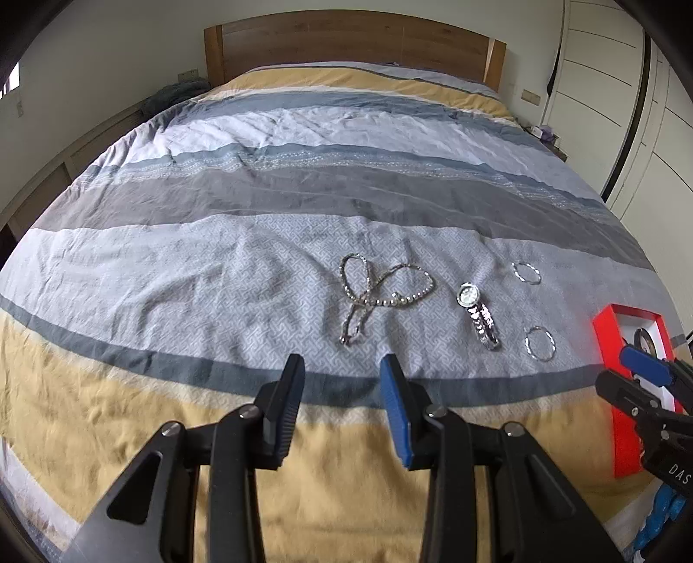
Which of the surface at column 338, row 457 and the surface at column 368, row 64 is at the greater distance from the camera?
That's the surface at column 368, row 64.
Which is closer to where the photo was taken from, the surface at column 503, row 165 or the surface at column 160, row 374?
It looks like the surface at column 160, row 374 is nearer.
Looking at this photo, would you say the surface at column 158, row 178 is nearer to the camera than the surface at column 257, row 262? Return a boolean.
false
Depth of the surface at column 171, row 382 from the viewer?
Roughly 6.7 inches.
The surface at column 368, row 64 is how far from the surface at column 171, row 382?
59.0 inches or so.
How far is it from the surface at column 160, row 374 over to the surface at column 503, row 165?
approx 27.4 inches
